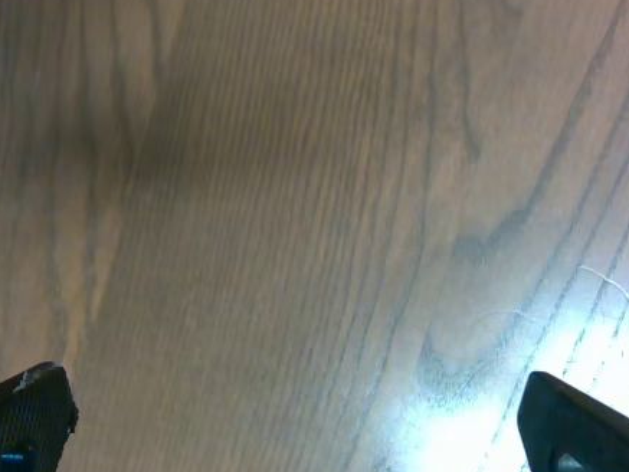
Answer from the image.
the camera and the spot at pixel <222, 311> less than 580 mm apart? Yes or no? Yes.
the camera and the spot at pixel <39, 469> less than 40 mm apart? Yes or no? No.
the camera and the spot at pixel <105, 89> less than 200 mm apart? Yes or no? No.
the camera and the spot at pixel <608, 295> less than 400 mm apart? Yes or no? Yes.
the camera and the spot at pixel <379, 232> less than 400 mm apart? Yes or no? Yes.
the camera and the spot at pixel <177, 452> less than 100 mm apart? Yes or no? No.
